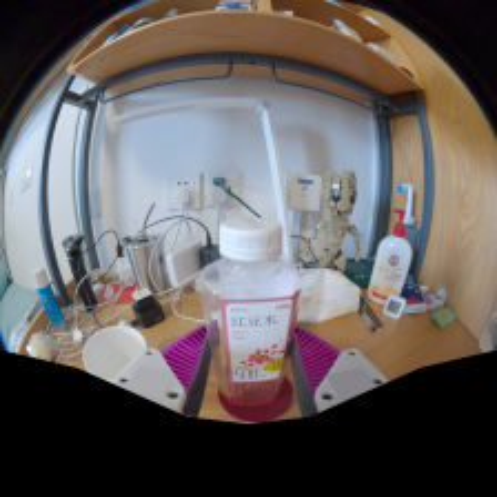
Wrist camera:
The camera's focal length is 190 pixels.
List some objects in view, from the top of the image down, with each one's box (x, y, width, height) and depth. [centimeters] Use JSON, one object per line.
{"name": "robot figurine", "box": [317, 171, 42, 102], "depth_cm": 31.1}
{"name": "white pump bottle", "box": [368, 235, 45, 69], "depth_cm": 29.0}
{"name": "metal tumbler", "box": [122, 235, 44, 58], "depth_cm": 32.1}
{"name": "small white square device", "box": [166, 242, 36, 44], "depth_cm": 34.9}
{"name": "white tissue pack", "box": [297, 268, 62, 54], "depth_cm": 29.9}
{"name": "small white square device", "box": [384, 295, 22, 25], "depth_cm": 27.7}
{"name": "white cup", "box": [82, 326, 64, 56], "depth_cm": 14.3}

